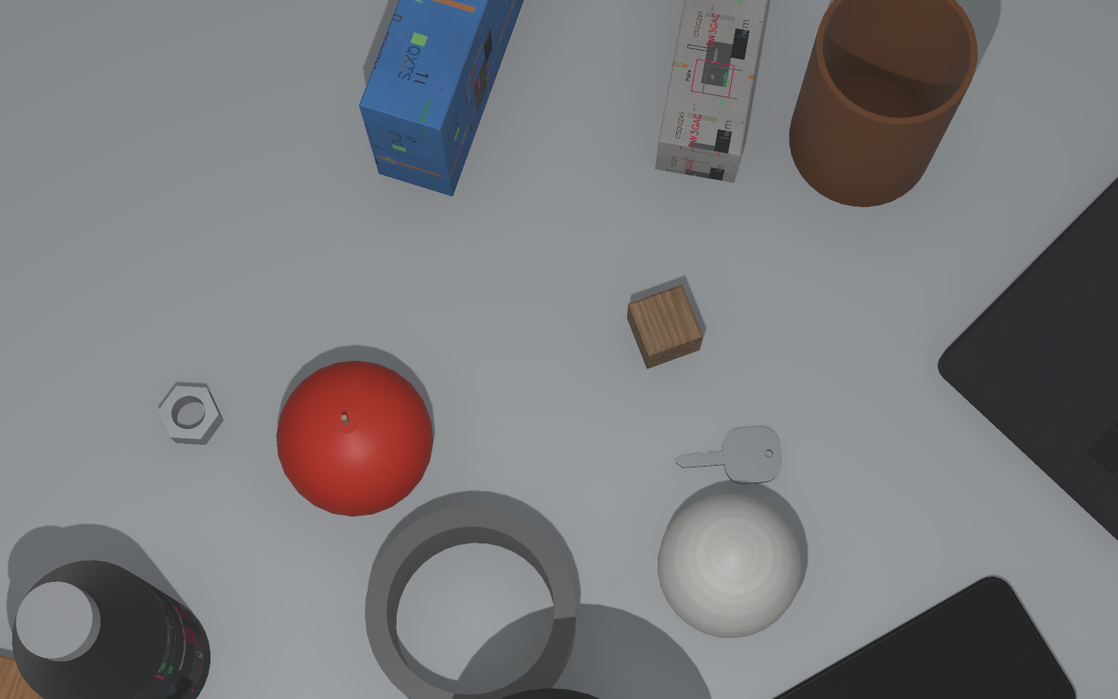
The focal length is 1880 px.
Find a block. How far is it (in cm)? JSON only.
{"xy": [664, 326], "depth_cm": 90.3}
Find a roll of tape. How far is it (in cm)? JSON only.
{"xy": [440, 539], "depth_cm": 87.4}
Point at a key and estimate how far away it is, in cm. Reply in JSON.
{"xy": [742, 456], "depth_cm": 91.1}
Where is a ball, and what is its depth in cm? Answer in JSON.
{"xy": [729, 564], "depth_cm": 83.4}
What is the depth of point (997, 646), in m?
0.88
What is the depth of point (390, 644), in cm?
84.4
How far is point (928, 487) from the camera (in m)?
0.91
